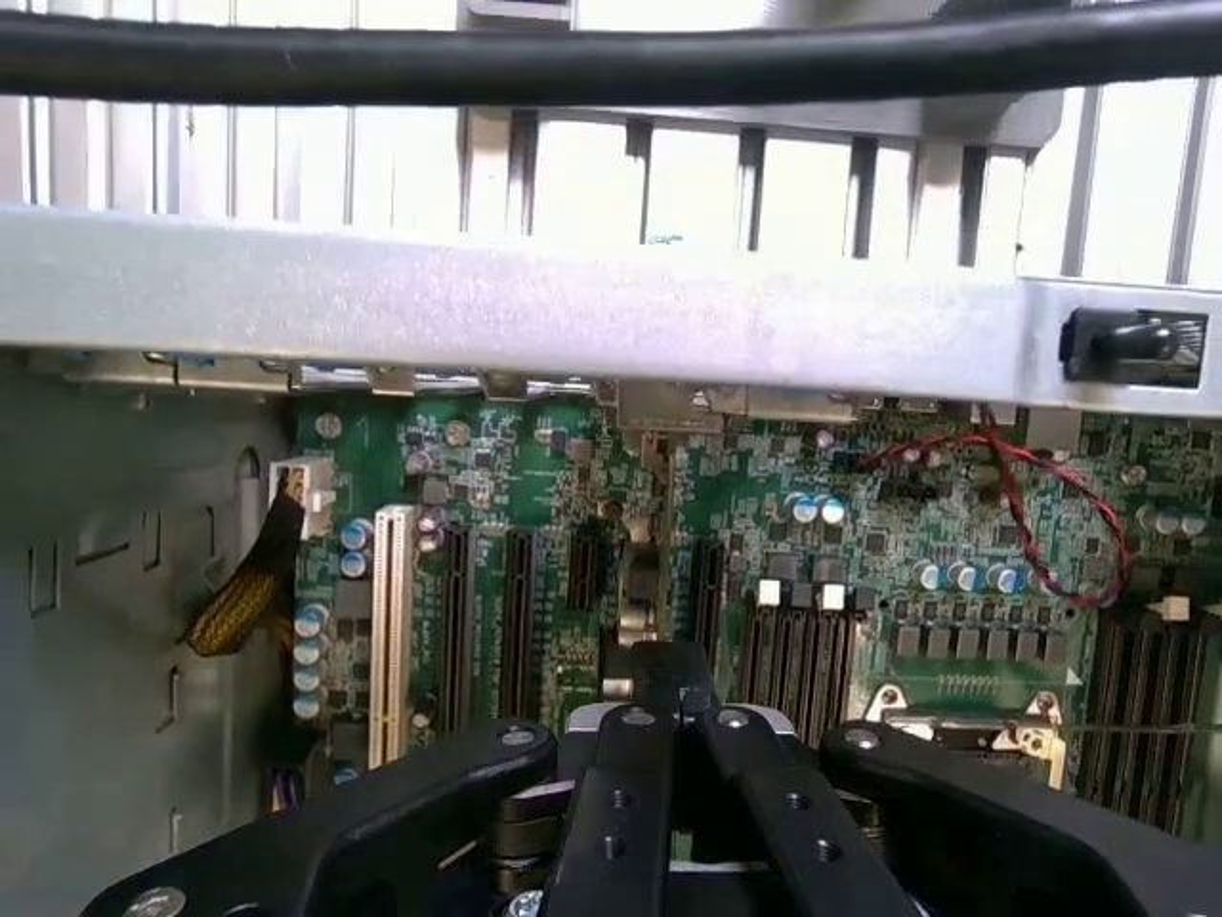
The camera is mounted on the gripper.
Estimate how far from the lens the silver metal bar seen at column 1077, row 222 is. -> 26.7 centimetres.
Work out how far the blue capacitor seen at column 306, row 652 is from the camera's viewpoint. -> 24.3 centimetres.
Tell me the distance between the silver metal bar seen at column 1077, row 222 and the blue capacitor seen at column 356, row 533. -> 27.3 centimetres.
